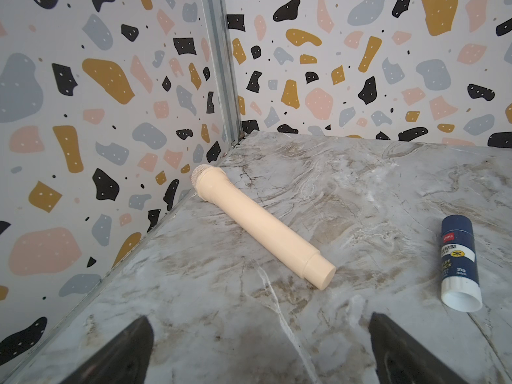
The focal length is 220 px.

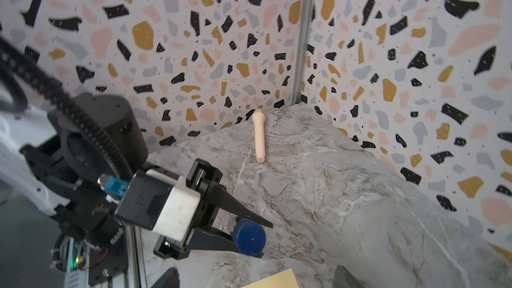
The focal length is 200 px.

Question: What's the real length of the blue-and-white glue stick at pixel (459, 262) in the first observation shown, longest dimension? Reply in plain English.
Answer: A ruler laid along the blue-and-white glue stick at pixel (459, 262) in the first observation shown would read about 9.5 centimeters.

